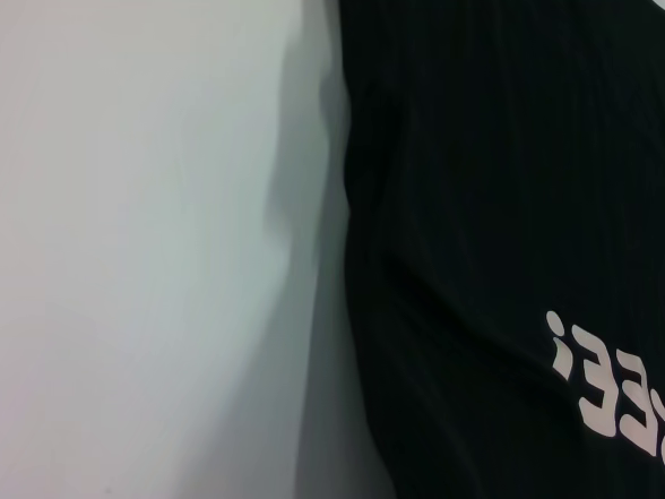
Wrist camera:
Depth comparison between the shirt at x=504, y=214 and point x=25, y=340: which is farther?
shirt at x=504, y=214

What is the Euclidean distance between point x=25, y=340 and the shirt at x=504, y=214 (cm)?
23.8

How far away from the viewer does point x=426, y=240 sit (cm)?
25.4

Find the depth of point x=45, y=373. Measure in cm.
16.5

